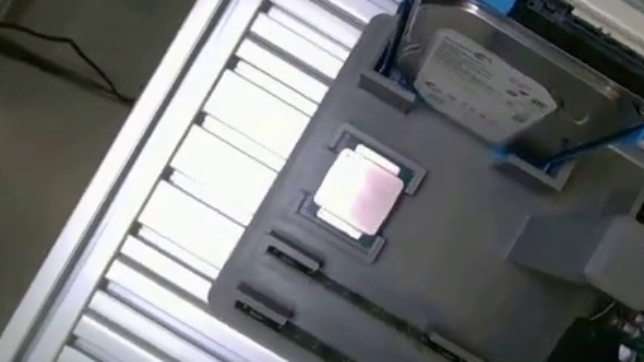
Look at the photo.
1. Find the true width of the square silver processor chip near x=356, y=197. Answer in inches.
1.6 inches.
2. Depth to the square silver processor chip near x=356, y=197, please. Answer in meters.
0.342 meters.
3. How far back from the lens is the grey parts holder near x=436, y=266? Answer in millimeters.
356 millimeters.
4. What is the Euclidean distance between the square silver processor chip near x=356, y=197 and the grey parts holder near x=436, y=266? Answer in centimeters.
6.4 centimeters.
